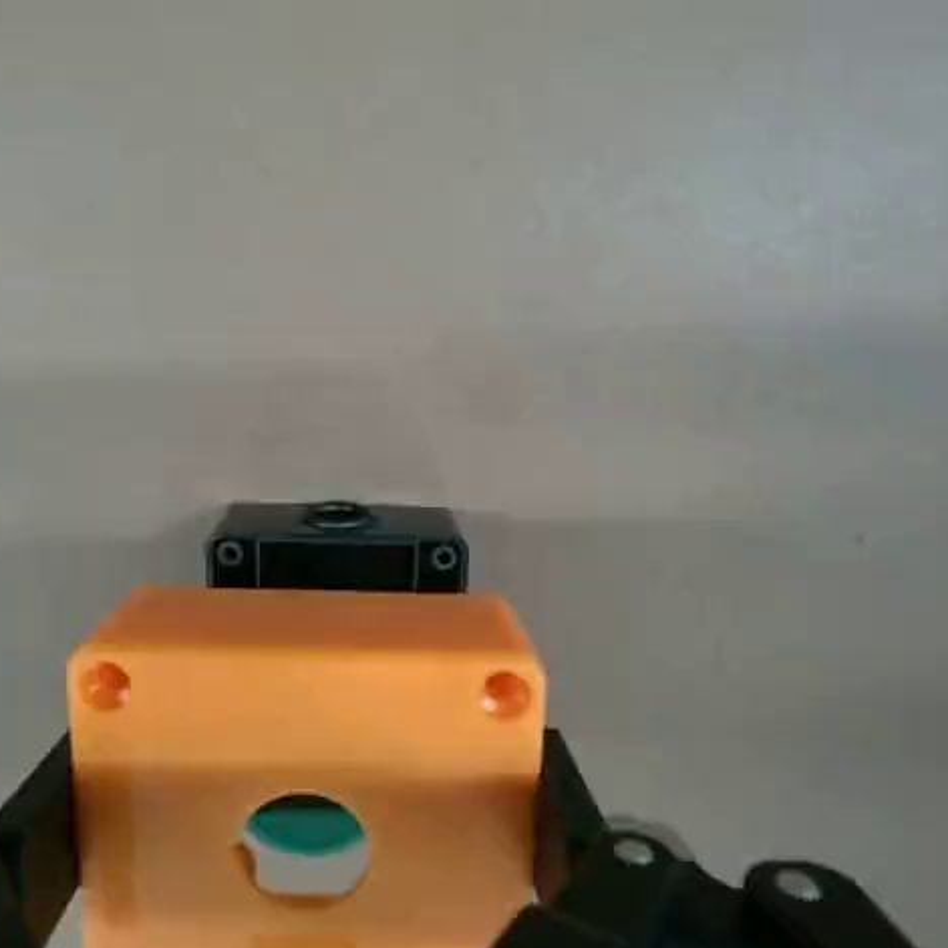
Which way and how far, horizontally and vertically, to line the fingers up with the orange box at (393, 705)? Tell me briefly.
1.4 centimeters right and 2.1 centimeters up, roughly.

